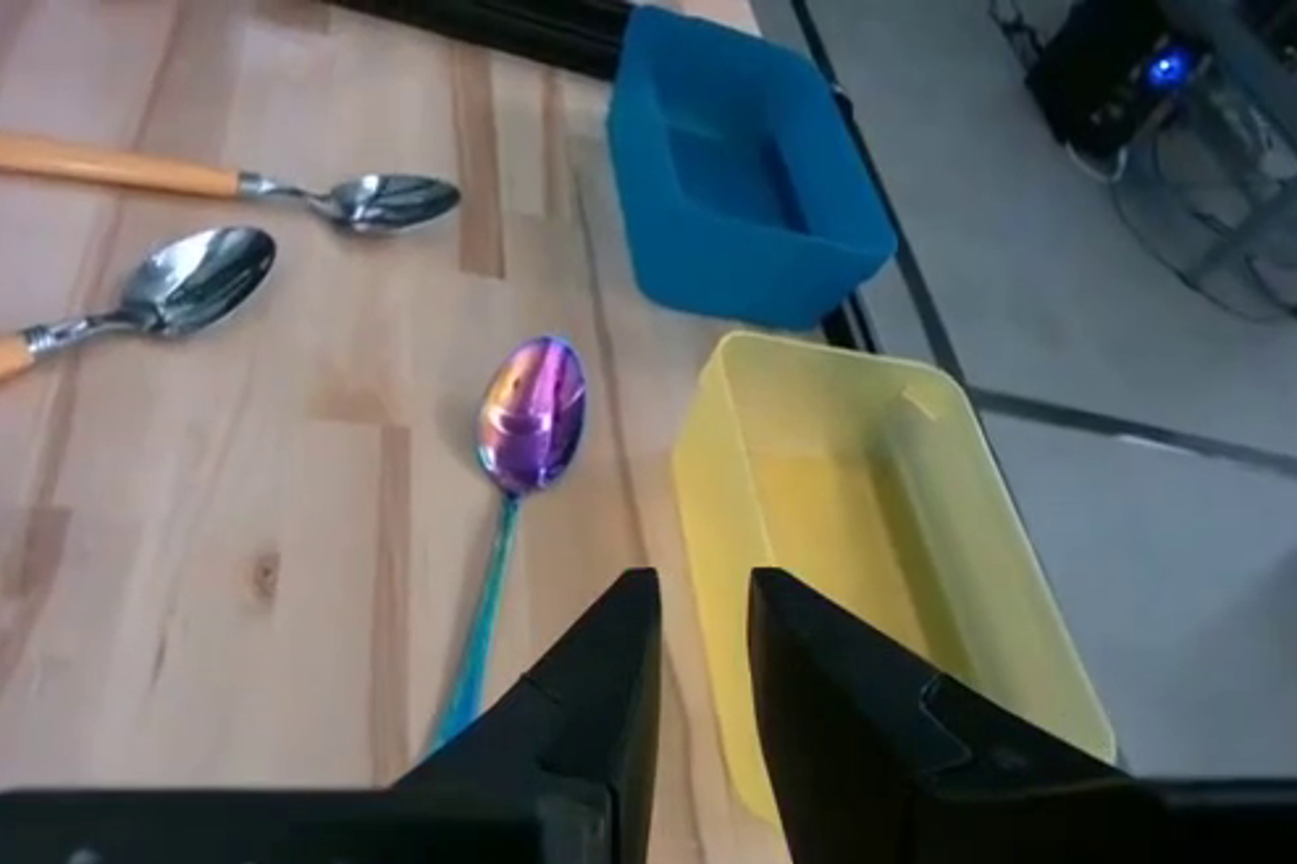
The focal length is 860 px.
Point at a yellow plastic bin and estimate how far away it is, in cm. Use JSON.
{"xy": [836, 468], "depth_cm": 41.9}
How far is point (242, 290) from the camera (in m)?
0.336
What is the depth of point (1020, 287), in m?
2.392
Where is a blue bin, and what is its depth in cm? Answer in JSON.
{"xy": [760, 108], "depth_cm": 55.2}
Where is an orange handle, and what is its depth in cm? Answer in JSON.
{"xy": [6, 153], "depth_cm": 33.9}
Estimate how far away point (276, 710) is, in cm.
26.5
